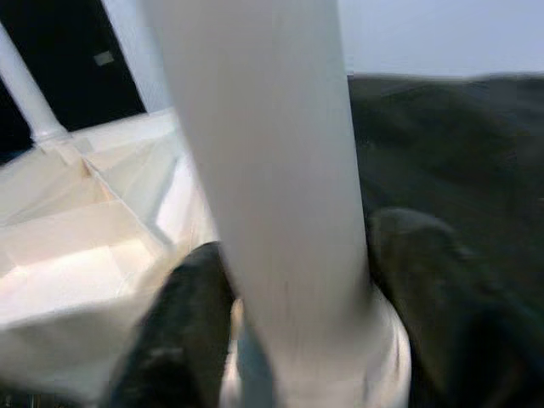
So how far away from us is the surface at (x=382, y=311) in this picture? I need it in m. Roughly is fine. ~0.09 m
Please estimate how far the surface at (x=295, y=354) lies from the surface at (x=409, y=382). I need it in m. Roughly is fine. ~0.03 m
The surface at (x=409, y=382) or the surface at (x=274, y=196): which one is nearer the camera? The surface at (x=274, y=196)
